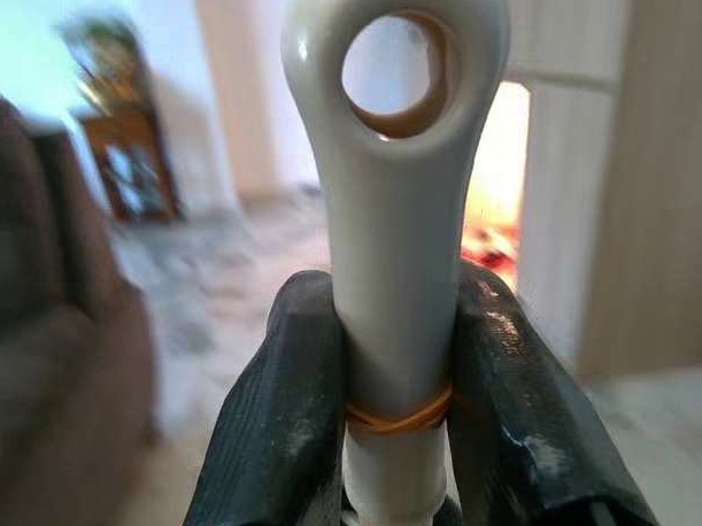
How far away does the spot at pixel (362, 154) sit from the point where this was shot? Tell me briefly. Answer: Estimated at 6.1 centimeters.
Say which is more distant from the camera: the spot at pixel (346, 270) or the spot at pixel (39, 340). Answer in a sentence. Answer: That would be the spot at pixel (39, 340).
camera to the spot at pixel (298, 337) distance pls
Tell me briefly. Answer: Looks like 6.8 centimeters.
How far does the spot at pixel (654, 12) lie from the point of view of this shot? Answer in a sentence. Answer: It's 78.9 centimeters away.
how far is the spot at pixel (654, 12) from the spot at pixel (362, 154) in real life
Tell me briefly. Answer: roughly 98.2 centimeters
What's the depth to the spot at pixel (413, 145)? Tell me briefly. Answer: Somewhere near 6.0 centimeters.
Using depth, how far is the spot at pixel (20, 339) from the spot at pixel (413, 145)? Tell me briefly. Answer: approx 91.0 centimeters
